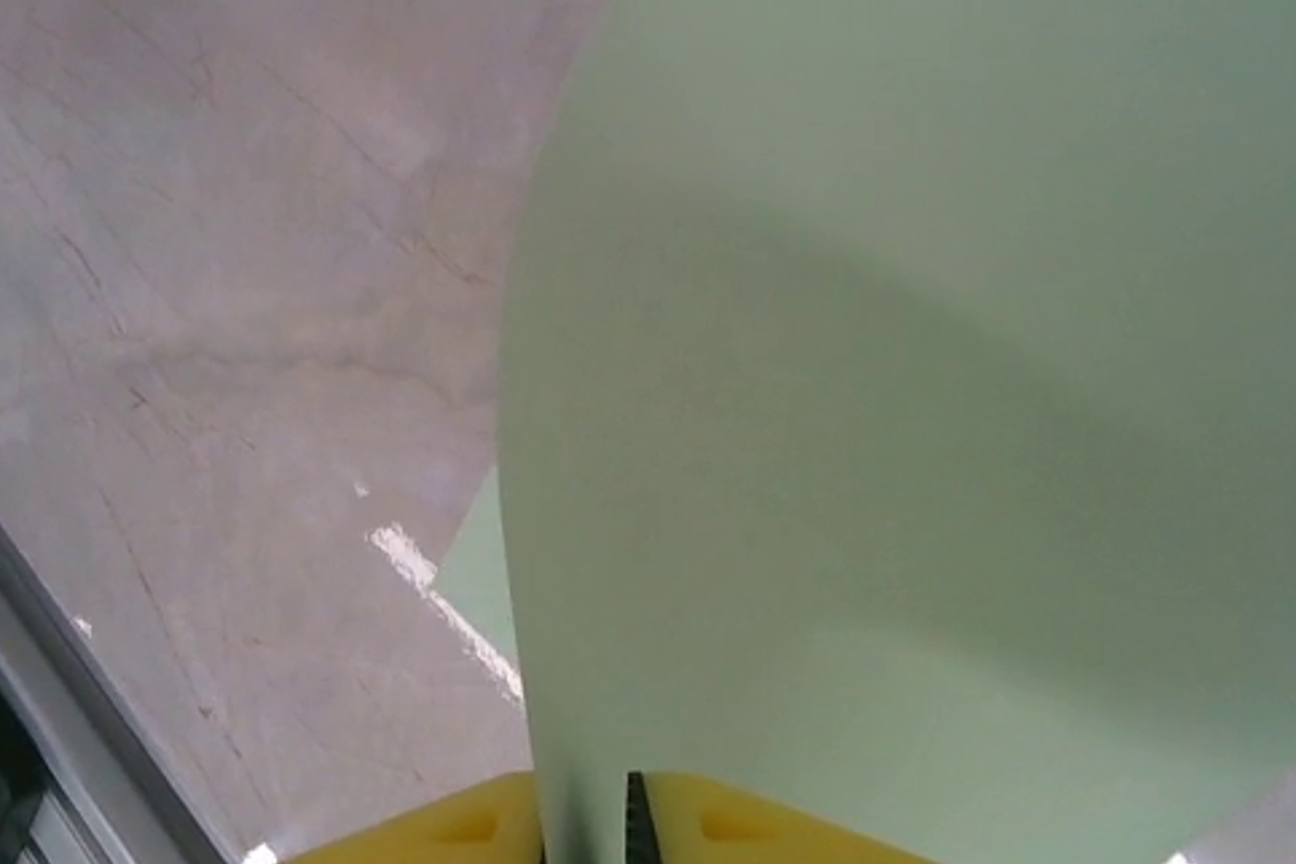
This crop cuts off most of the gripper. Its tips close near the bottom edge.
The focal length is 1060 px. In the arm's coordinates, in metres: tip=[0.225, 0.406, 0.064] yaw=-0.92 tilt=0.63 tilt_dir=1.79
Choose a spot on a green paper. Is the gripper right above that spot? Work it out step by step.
Green paper: at (980, 342)
Where the gripper would land: (816, 631)
Offset right in the image: about 0.018 m
Offset up in the image: about 0.038 m
Image right, in the arm's axes = (cos(yaw), sin(yaw)) = (cos(-0.92), sin(-0.92)) = (0.606, -0.796)
Image up, in the arm's axes = (-sin(yaw), cos(yaw)) = (0.796, 0.606)
Move = offset right * image right + offset up * image up = 0.018 * (0.606, -0.796) + 0.038 * (0.796, 0.606) = (0.041, 0.009) m
New position = tip + move = (0.225, 0.406) + (0.041, 0.009) = (0.266, 0.415) m
Distance to move = sqrt(0.041^2 + 0.009^2) = 0.042 m
Lined up (within 0.02 m)? 0.042 >= 0.02, so no
